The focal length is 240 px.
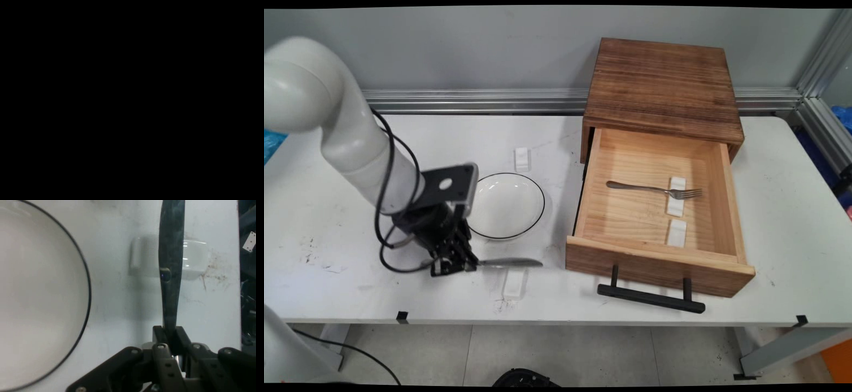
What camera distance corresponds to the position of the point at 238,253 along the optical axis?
0.252m

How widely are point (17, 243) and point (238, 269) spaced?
0.736 feet

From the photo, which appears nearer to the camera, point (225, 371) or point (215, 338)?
point (225, 371)

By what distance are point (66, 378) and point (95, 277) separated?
0.105 meters

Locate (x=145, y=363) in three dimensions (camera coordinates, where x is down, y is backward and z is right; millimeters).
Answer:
(37, -130, 9)

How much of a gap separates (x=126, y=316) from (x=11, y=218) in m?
0.147

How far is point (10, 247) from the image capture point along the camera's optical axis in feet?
0.780

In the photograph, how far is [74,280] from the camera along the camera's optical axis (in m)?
0.240

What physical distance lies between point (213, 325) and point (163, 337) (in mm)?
111

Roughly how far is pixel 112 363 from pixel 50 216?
168 millimetres

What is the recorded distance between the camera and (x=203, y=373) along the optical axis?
11.1 cm

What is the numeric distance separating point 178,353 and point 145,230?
138mm

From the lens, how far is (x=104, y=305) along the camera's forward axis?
24.4 cm

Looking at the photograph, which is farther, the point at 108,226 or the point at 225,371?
the point at 108,226

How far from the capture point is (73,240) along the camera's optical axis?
0.762 feet

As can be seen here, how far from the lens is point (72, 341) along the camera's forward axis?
238 millimetres

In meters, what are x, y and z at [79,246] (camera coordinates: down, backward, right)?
(-0.049, -0.244, -0.049)

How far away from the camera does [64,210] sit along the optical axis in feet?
0.801

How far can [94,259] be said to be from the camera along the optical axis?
0.802 ft

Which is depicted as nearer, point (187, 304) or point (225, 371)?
point (225, 371)

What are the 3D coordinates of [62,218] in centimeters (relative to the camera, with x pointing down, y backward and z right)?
(-7.7, -24.4, -6.6)
